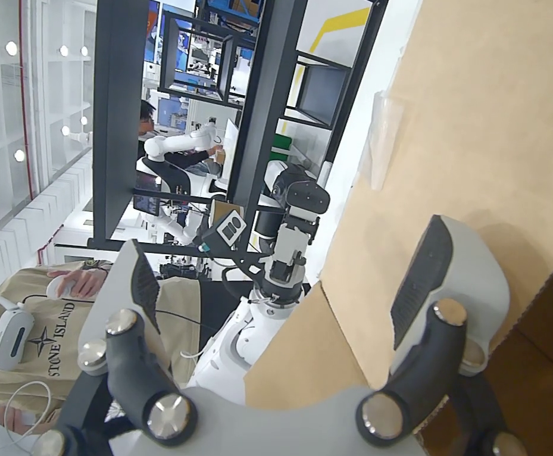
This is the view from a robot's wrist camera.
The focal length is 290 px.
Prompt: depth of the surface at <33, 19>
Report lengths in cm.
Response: around 338.2 cm

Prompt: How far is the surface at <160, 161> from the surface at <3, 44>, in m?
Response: around 3.651 m

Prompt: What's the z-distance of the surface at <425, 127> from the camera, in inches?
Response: around 5.0 in

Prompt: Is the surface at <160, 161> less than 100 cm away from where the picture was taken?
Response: no

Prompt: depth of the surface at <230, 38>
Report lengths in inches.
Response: around 54.0 in

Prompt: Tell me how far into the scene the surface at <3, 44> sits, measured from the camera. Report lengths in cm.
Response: around 327.0 cm

